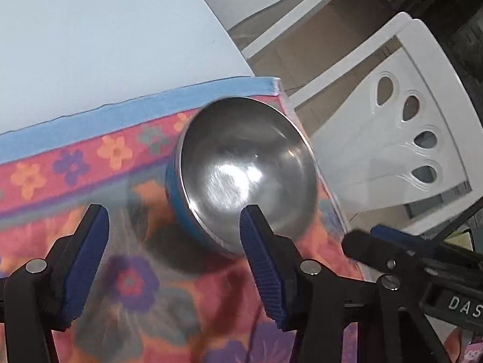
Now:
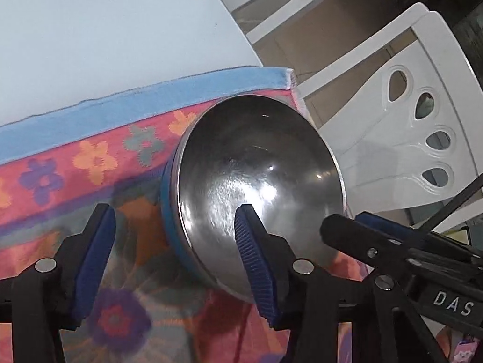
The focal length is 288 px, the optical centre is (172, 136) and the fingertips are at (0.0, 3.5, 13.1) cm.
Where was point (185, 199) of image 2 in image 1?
[188, 182]
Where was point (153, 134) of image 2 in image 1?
[160, 131]
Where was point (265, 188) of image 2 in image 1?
[251, 171]
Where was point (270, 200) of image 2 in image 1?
[256, 181]
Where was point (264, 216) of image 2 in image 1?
[253, 194]
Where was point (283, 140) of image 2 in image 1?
[267, 133]
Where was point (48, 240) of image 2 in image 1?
[74, 215]
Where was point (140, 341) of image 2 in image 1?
[150, 301]
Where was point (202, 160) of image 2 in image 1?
[199, 150]
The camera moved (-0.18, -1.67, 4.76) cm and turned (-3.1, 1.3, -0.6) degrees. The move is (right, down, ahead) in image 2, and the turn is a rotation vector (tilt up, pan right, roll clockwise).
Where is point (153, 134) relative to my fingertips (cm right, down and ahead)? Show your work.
Same point in image 1: (160, 131)
Lens distortion: small
Corrected for the turn = (160, 131) rotated by (3.1, -1.3, 0.6) degrees = (154, 115)
Parallax in y = 115 - 134 = -19 px
Pixels from centre = 115 - 136 = -21 px
Depth = (focal length · move down - pixels from centre · move ahead) / parallax = (288 · (-1.67) - (-21) · 4.76) / (-19) = (-480.96 - (-99.96)) / (-19) = -381 / (-19) = 20.1 cm
Right of the camera = (x - centre x) · depth / focal length = (153 - 172) · 20.1 / 288 = -1.3 cm
Down from the camera = (y - centre y) · depth / focal length = (134 - 136) · 20.1 / 288 = -0.1 cm
Offset = (right, down, depth) - fingertips = (-1.3, -0.1, 20.1) - (0.0, 3.5, 13.1) = (-1.3, -3.6, 7.0) cm
Between the fingers? no
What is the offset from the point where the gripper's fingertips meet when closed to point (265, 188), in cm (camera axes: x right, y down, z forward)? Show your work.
Same point in image 1: (251, 171)
Lens distortion: small
Corrected for the turn = (251, 171) rotated by (3.1, -1.3, 0.6) degrees = (243, 156)
Parallax in y = 156 - 188 = -32 px
Pixels from centre = 156 - 136 = 20 px
Depth = (focal length · move down - pixels from centre · move ahead) / parallax = (288 · (-1.67) - 20 · 4.76) / (-32) = (-480.96 - 95.2) / (-32) = -576.16 / (-32) = 18.0 cm
Right of the camera ≈ 6.1 cm
Down from the camera ≈ 3.4 cm
Offset = (right, down, depth) - fingertips = (6.1, 3.4, 18.0) - (0.0, 3.5, 13.1) = (6.1, -0.1, 4.9) cm
Between the fingers? no
